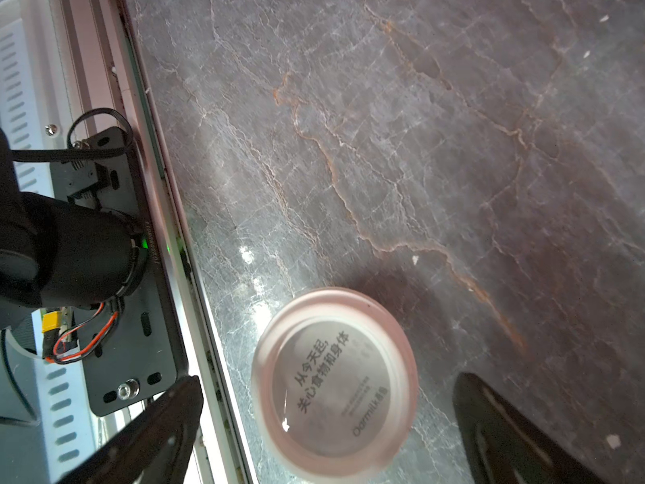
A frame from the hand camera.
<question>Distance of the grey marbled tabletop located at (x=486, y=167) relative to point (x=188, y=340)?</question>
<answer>Close to 242 mm.</answer>
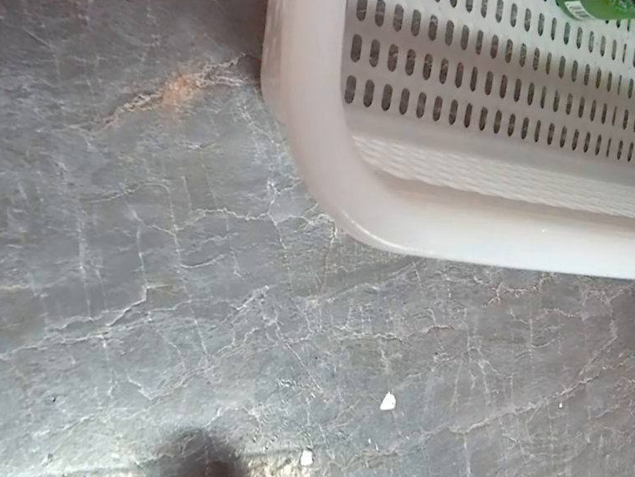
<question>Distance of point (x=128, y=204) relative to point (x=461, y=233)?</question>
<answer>Close to 122 mm.</answer>
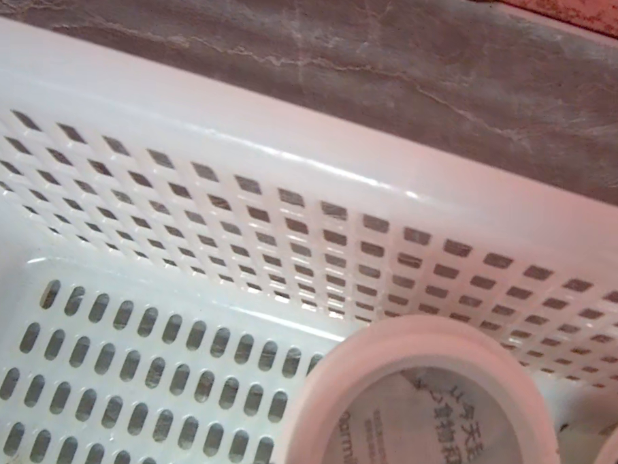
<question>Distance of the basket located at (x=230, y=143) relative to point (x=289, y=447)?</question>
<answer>Close to 62 mm.</answer>
